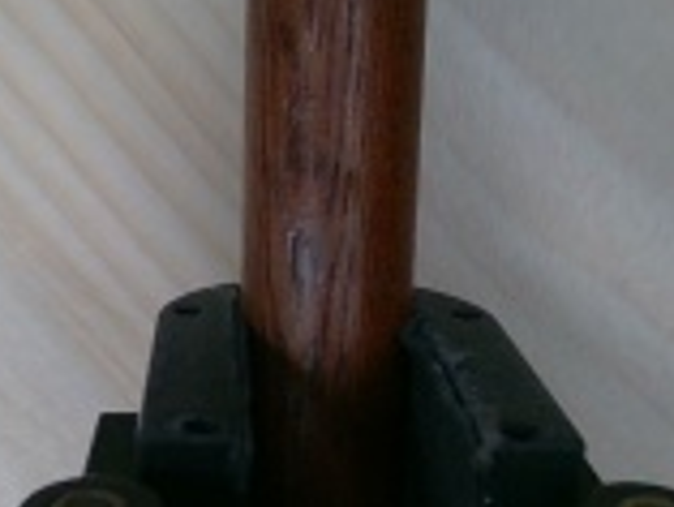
1. Tell me how far into the scene point (6, 15) sits, measured from the camera. In cm, please.
12.7 cm
2. How far would I have to move to get from the dark wooden handle at pixel (341, 100) to point (500, 487) in a straight line? In cm, please.
3.5 cm
3. Need depth of the dark wooden handle at pixel (341, 100) from the camera. In cm, please.
8.3 cm
4. Is point (646, 234) out past 20 cm from the camera?
no
5. Camera-to-point (15, 88) range? In cm, please.
12.7 cm
